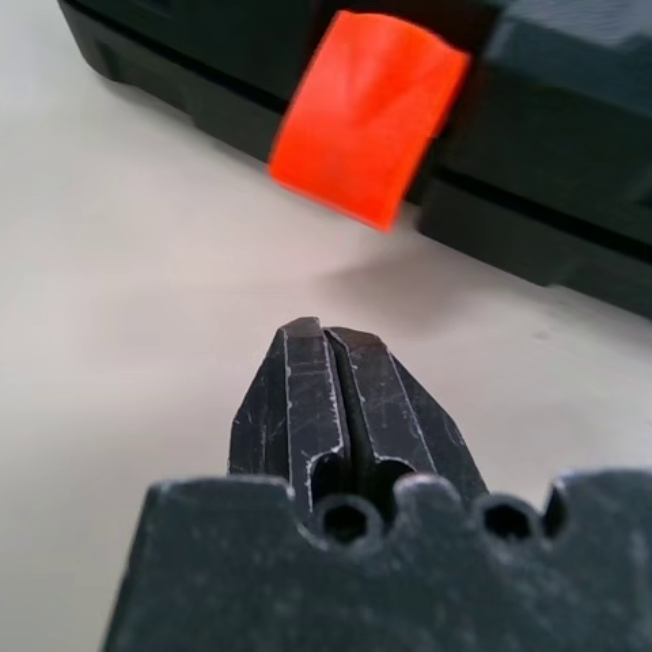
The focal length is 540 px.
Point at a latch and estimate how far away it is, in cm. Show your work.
Position in the image: (367, 114)
Endpoints: (300, 81), (430, 143)
Size in pixels = √((430 - 300)² + (143 - 81)²) = 144 px
True size ≈ 2.8 cm
Distance = focal length × true size / size in pixels = 540 × 2.8 / 144 = 10.5 cm
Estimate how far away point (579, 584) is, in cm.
4.4
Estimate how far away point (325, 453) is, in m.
0.06
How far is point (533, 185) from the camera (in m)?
0.12
